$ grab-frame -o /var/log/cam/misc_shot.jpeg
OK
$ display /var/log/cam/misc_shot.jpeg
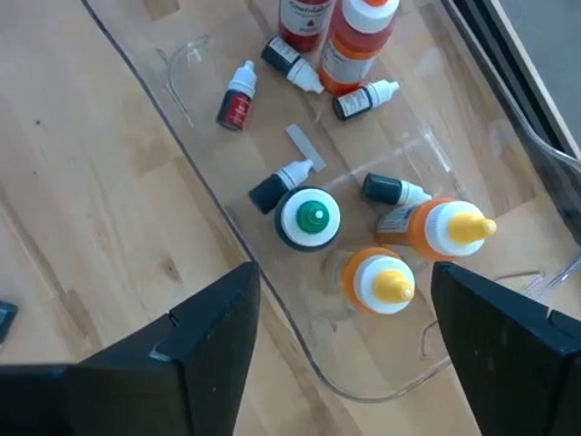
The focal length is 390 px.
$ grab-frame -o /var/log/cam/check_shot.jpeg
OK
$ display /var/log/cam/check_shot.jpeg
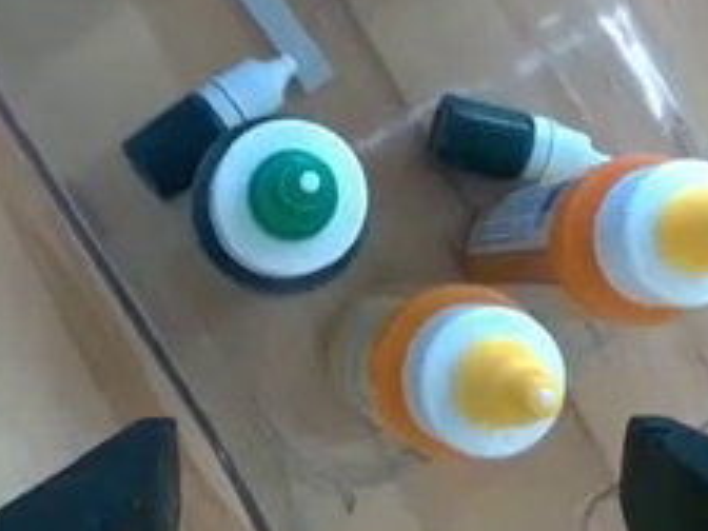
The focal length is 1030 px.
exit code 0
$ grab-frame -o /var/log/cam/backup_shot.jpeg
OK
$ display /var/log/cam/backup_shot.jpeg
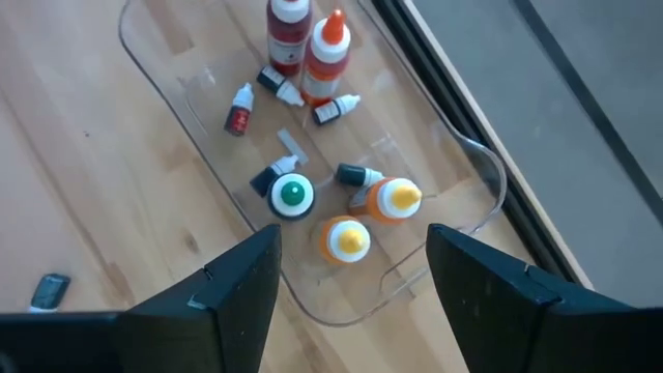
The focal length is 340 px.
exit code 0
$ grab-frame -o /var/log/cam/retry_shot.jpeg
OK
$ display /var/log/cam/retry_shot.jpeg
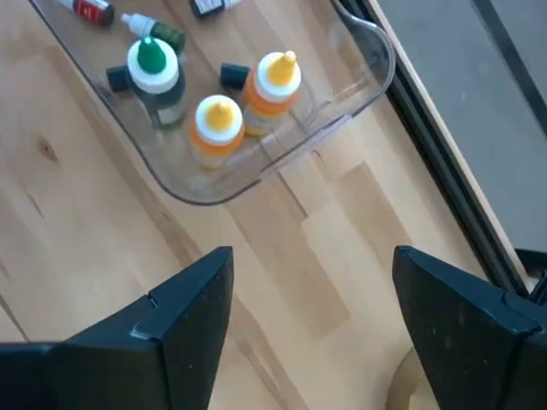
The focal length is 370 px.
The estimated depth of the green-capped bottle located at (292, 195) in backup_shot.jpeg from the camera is 21.3 cm.
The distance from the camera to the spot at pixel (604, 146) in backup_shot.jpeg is 140.2 cm.
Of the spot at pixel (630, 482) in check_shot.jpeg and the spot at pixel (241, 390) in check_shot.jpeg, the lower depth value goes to the spot at pixel (630, 482) in check_shot.jpeg.
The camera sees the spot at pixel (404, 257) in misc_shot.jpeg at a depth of 28.5 cm.
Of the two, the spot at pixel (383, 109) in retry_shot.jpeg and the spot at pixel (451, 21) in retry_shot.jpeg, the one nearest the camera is the spot at pixel (383, 109) in retry_shot.jpeg.
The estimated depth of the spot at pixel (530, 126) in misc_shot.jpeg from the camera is 28.9 cm.
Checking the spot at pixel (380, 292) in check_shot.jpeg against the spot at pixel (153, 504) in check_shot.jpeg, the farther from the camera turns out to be the spot at pixel (380, 292) in check_shot.jpeg.
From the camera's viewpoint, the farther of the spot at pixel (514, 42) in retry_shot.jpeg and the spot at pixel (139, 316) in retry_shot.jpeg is the spot at pixel (514, 42) in retry_shot.jpeg.
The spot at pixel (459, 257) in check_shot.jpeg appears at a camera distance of 28.4 cm.
